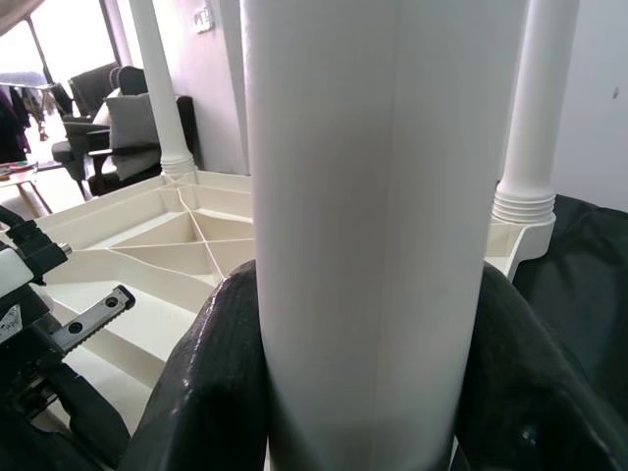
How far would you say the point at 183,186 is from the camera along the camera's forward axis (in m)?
0.570

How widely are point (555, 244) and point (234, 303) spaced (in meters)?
0.401

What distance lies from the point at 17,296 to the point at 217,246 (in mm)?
179

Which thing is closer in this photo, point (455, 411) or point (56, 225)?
point (455, 411)

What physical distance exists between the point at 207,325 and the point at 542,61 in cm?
35.9

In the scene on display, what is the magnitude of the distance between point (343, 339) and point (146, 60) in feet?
1.963

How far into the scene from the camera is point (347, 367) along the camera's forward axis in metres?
0.057

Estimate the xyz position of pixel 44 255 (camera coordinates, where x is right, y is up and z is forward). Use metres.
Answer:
(-0.136, -0.012, 0.199)

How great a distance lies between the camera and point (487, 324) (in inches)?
2.38

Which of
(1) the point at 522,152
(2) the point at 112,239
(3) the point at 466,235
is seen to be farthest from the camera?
(2) the point at 112,239

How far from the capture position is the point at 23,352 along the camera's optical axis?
21.6 cm

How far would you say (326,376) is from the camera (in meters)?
0.058

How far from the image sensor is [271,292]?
0.060 m

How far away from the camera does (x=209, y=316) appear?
0.063 metres

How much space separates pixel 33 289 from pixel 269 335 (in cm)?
20.0

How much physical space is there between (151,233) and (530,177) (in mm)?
376

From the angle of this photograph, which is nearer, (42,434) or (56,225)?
(42,434)

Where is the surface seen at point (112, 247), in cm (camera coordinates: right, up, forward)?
(-19.1, -1.6, 37.1)

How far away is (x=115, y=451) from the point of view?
0.223 meters

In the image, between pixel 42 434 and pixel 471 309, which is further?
pixel 42 434

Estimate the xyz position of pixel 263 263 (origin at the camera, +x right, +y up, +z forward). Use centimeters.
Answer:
(-0.8, -0.5, 6.0)

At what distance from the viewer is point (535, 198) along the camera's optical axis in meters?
0.363

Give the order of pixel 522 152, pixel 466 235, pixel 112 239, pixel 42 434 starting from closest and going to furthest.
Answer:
pixel 466 235 < pixel 42 434 < pixel 522 152 < pixel 112 239
